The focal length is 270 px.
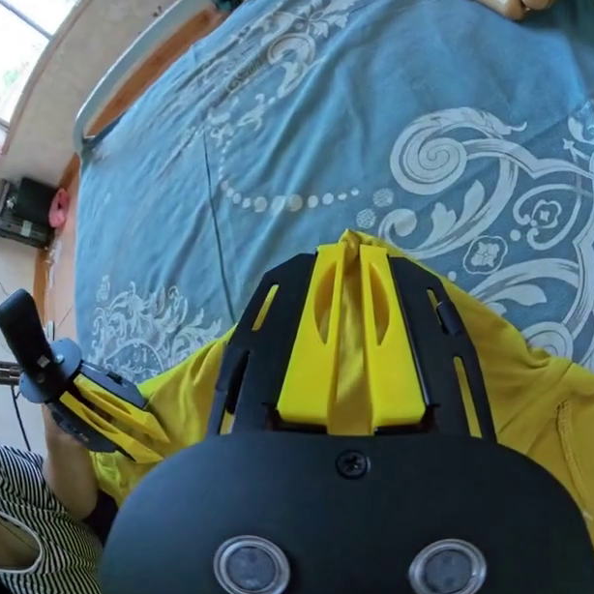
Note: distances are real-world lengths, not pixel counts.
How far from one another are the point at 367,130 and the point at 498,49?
0.22m

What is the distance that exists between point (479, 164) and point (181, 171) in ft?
1.55

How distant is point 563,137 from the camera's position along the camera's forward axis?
0.501ft

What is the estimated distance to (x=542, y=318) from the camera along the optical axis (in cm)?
17.3

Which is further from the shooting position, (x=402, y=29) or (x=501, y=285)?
(x=402, y=29)

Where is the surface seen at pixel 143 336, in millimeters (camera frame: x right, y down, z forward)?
(-278, 76, 460)

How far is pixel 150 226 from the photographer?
1.566 feet

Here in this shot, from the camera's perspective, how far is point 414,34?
0.24 metres

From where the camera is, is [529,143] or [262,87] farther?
[262,87]

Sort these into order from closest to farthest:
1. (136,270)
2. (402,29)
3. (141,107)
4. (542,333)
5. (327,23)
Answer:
(542,333)
(402,29)
(327,23)
(136,270)
(141,107)

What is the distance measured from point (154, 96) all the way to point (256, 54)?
0.39 meters

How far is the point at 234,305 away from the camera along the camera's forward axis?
1.154ft

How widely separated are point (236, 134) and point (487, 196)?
372 millimetres

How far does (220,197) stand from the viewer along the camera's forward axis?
0.38m

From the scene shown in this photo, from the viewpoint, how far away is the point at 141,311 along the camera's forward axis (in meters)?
0.47

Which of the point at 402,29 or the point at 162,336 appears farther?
the point at 162,336

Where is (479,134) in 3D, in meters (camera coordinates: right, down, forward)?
(0.184, -0.165, 0.203)

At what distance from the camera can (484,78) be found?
195mm

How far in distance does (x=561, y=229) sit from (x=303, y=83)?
384 millimetres

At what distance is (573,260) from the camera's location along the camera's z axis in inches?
6.15

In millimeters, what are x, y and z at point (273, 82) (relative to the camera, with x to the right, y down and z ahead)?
(-54, -336, 351)

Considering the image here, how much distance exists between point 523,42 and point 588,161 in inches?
7.82

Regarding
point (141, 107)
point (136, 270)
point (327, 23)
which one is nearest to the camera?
point (327, 23)
